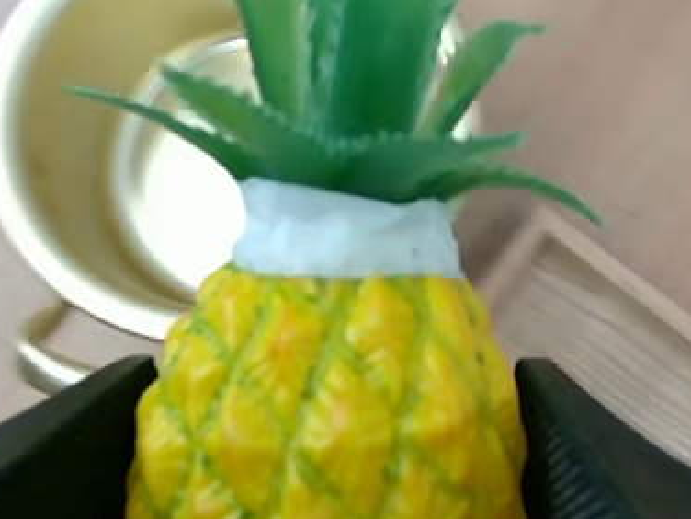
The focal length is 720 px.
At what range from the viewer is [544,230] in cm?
27.4

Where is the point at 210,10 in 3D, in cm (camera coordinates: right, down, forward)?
(-5.5, -10.2, 28.8)

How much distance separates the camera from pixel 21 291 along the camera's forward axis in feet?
1.00

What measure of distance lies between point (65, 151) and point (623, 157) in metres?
0.23

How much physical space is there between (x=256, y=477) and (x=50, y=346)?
23.6 cm

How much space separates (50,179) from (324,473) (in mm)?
206

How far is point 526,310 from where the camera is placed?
0.929ft

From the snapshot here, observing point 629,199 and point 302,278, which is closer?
point 302,278

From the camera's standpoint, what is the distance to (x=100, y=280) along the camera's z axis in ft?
0.76

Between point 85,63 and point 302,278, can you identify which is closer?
point 302,278

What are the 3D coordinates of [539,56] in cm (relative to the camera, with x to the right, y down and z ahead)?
(9.0, -9.4, 31.7)

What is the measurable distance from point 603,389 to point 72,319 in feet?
0.70

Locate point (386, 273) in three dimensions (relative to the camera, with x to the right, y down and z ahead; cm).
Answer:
(0.6, 0.2, 9.9)

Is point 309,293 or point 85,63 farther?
point 85,63

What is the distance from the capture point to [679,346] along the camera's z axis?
27.3 cm

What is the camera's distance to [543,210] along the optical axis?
27.6cm

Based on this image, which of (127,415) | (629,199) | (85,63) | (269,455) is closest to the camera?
(269,455)

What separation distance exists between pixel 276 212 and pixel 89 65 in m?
0.21

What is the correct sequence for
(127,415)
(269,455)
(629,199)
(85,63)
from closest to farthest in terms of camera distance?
1. (269,455)
2. (127,415)
3. (85,63)
4. (629,199)

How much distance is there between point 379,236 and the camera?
100mm

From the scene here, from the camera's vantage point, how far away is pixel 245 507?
0.291ft

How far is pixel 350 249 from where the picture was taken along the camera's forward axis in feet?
0.32

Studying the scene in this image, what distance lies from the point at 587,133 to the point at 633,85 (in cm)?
3.4
